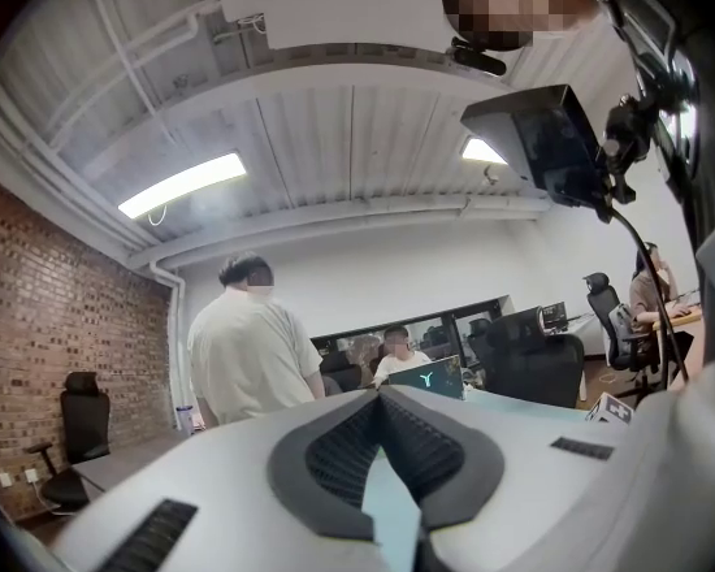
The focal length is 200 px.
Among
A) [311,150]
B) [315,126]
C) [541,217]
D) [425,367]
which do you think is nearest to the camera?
[425,367]

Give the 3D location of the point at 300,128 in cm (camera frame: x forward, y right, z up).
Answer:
(135.3, -47.3, 130.9)

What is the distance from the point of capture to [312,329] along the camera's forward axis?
7.124 ft

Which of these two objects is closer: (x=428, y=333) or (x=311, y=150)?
(x=311, y=150)

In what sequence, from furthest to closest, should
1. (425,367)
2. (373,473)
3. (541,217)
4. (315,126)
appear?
(541,217) → (315,126) → (425,367) → (373,473)

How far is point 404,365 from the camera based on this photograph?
4.464 ft

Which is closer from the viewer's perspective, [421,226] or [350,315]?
[350,315]

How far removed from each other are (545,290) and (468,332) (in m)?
1.354

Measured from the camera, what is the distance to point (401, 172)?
78.40 inches

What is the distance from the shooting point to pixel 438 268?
2411 millimetres

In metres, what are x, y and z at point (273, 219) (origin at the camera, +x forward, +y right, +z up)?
(1.744, -0.794, 0.639)

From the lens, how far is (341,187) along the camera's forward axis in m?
2.094

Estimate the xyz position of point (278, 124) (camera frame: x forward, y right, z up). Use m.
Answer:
(1.270, -0.634, 1.300)

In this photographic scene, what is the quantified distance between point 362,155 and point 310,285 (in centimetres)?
151.2

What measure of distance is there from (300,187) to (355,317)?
5.160 feet

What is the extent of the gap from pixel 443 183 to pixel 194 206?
2966 mm

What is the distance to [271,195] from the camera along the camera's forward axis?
1.981 metres

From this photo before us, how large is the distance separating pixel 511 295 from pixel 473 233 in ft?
3.439

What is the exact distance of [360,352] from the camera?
2.162 metres

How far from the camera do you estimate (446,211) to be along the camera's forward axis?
2041mm

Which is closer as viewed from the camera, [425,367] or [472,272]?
[425,367]

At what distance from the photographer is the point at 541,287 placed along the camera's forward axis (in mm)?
2204

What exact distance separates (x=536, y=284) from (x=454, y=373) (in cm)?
266.5
